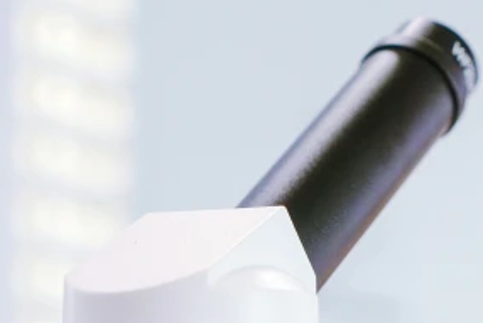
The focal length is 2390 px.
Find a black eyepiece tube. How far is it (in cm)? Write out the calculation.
Location: (369, 139)
Endpoints: (298, 230), (453, 31)
Apparent size = √((453 - 298)² + (230 - 31)²) = 252 px
True size ≈ 5.2 cm
Distance = focal length · true size / apparent size = 2390 · 5.2 / 252 = 49.3 cm
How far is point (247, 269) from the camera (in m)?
0.428
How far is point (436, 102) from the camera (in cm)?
51.1
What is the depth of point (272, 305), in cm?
43.0
